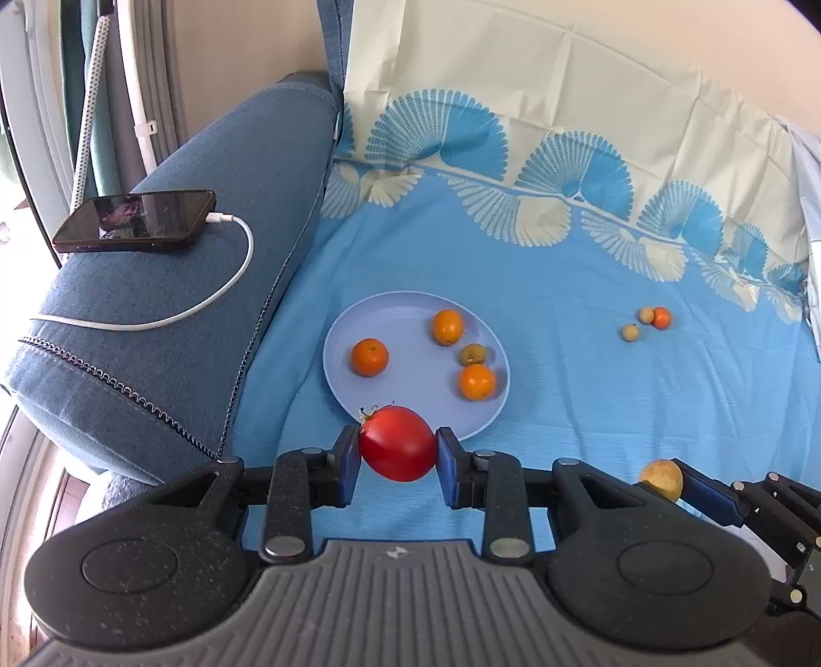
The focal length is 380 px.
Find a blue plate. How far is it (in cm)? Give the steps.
Location: (420, 378)
Edge pixels: (325, 342), (508, 380)
Apparent span = √((508 - 325)² + (380 - 342)²) = 187 px
Actual span ≈ 18.8 cm
Depth = focal length × actual span / apparent span = 380 × 18.8 / 187 = 38.2 cm
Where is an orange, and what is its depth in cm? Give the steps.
Location: (369, 355)
Edge pixels: (350, 357), (388, 357)
Apparent span = 388 - 350 = 38 px
Actual span ≈ 3.6 cm
Depth = focal length × actual span / apparent span = 380 × 3.6 / 38 = 36.0 cm
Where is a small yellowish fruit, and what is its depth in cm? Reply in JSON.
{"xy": [662, 473], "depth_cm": 14.3}
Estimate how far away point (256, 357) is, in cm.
35.5
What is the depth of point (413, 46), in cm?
49.1
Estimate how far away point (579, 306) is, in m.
0.50
